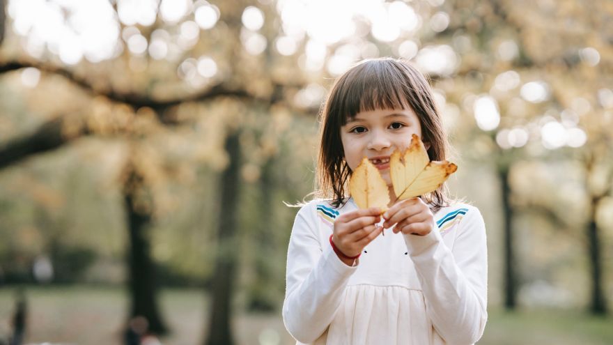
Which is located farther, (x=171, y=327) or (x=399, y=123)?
(x=171, y=327)

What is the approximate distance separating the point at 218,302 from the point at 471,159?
17.5ft

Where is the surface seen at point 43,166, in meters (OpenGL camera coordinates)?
(-6.81, 0.16, -15.88)

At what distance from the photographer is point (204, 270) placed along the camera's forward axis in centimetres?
1686

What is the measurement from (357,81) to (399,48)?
5847mm

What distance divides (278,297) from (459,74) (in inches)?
262

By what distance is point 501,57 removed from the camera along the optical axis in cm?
664

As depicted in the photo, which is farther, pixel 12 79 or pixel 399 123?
pixel 12 79

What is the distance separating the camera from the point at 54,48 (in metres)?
6.15

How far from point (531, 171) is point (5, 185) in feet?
41.0

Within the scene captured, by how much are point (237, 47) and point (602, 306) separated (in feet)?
55.2

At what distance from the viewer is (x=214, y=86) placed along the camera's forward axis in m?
6.63

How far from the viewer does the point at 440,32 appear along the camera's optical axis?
22.9 ft

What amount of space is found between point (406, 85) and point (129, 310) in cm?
1417

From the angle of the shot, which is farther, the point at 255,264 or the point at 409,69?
the point at 255,264

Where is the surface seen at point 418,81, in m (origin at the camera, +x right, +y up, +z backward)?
(0.29, 0.23, -1.59)

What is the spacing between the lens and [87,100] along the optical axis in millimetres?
6582

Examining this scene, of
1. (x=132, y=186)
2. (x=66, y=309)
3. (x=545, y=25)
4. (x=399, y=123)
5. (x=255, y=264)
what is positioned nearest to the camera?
(x=399, y=123)

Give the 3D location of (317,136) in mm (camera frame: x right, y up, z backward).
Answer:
(34, 106, -1827)

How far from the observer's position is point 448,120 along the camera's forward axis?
604 centimetres

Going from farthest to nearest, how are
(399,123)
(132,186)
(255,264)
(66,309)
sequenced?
(66,309)
(255,264)
(132,186)
(399,123)

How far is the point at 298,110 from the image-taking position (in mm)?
6676

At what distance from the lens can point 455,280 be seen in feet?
4.33
